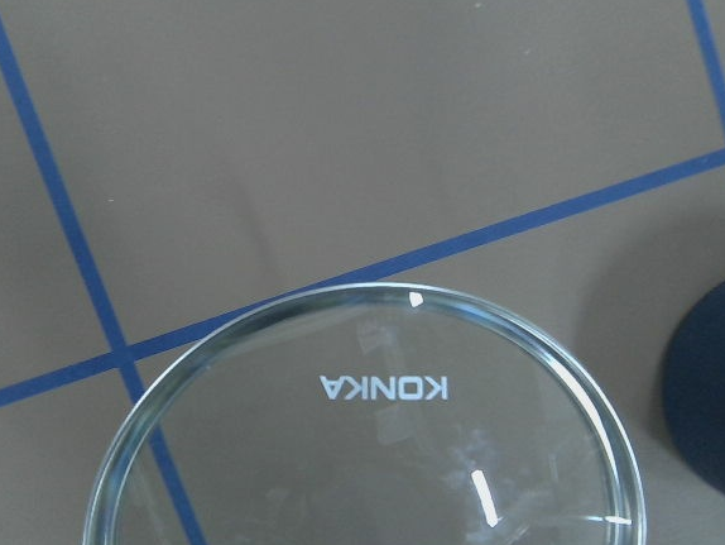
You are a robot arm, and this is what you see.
What's farther from the viewpoint: the surface at (59, 55) or the surface at (557, 478)?

surface at (59, 55)

Determine whether the surface at (66, 129) is located at a distance greater than 48 centimeters from the camera. (Y/N)

N.

What distance is the surface at (34, 149) from the camera at? [centimeters]

33.6

I want the one farther from the camera, the surface at (350, 224) or the surface at (147, 416).

surface at (350, 224)

At what distance from the camera does the surface at (260, 347) appear? [centimeters]

23.0

